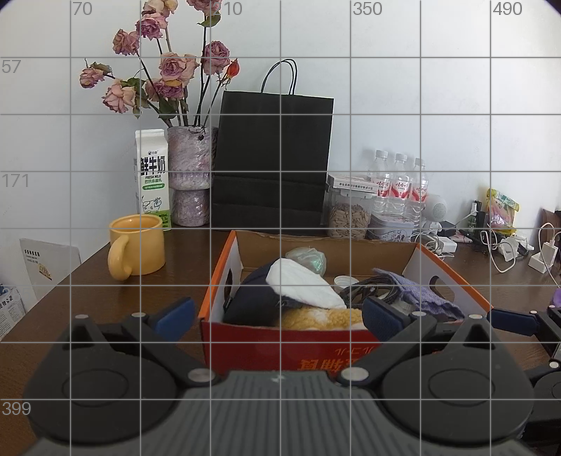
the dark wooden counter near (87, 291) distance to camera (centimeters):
31.8
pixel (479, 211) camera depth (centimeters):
69.3
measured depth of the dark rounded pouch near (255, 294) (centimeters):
25.8
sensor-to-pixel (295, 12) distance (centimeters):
53.1
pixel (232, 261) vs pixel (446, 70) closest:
pixel (232, 261)
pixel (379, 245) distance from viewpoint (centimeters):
42.9
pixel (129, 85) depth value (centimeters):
42.2
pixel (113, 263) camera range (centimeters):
31.6
